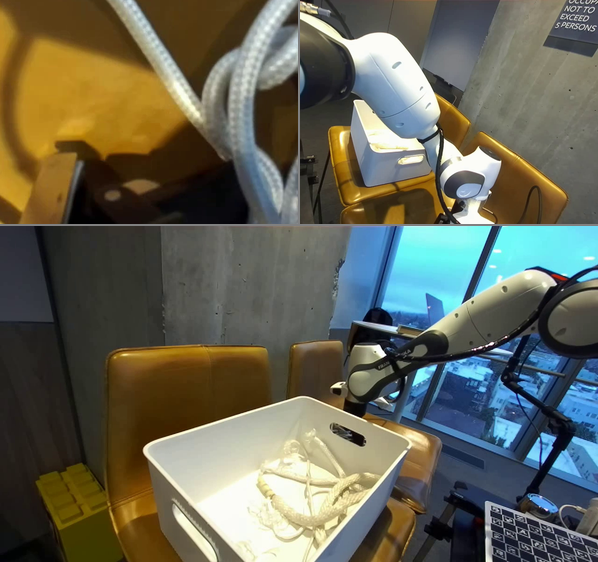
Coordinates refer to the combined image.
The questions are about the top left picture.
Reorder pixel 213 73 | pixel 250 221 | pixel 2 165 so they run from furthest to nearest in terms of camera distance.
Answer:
pixel 2 165 → pixel 213 73 → pixel 250 221

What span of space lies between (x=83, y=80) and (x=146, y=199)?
0.136 ft

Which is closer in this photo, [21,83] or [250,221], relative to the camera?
[250,221]

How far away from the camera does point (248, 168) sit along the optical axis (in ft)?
0.380

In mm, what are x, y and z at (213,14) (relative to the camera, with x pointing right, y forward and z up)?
(19, 122, 28)

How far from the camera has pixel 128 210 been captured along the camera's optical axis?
0.107m

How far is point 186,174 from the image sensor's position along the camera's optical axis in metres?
0.136

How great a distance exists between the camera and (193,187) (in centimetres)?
12.1

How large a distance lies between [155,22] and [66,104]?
0.121 ft

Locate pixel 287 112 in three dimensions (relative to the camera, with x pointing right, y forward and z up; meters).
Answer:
(0.042, 0.126, 0.000)

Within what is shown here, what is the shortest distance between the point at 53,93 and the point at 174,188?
4.7cm

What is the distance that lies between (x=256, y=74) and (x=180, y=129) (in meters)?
0.034

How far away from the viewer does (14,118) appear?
0.135 m

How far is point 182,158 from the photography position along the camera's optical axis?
0.442ft

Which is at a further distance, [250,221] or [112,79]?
[112,79]

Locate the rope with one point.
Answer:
(243,96)

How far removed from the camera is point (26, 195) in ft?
0.462

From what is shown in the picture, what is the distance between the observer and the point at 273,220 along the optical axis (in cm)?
12.0
